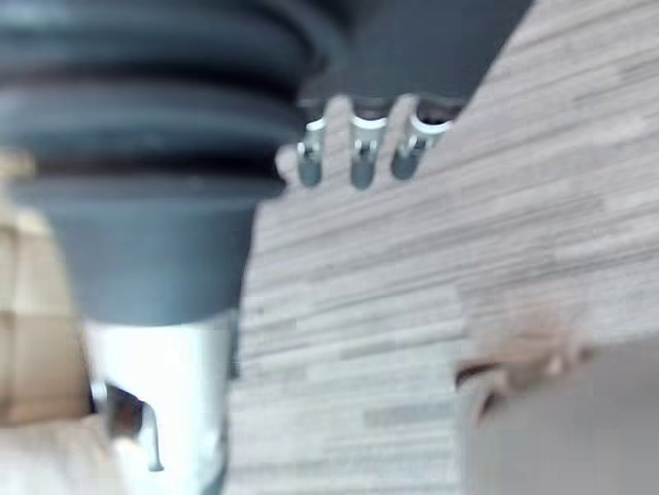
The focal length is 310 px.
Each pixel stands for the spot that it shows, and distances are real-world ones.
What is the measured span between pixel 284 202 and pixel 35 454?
24.26 inches

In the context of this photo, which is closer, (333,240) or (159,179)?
(159,179)

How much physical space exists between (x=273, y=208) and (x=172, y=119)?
2.069ft

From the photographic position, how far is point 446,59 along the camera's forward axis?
0.07 meters

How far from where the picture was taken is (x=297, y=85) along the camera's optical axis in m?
0.07

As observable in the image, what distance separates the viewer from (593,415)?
0.803 feet

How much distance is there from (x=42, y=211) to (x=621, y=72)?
29.64 inches

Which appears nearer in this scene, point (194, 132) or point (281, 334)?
point (194, 132)

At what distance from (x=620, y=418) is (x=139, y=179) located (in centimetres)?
33.4

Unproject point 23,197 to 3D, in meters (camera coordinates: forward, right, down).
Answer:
(0.082, -0.079, -0.016)

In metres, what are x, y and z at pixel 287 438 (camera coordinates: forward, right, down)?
(0.579, -0.063, 0.337)

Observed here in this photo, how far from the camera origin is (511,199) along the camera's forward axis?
0.52m

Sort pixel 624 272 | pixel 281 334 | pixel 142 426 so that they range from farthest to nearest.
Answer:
pixel 281 334 > pixel 624 272 > pixel 142 426

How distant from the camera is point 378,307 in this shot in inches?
22.21

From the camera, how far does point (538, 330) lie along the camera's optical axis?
18.66 inches

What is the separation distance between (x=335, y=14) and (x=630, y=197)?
0.61 metres

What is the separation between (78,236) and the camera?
0.09 metres

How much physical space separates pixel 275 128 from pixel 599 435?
31.3 centimetres

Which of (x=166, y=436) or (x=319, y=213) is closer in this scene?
(x=166, y=436)

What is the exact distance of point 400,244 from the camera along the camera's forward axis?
57.1cm

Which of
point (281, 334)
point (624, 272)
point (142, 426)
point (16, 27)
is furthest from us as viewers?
point (281, 334)

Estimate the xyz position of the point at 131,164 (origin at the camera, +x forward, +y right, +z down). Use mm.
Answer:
(75, -46, -23)

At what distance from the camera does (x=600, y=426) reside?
231 millimetres
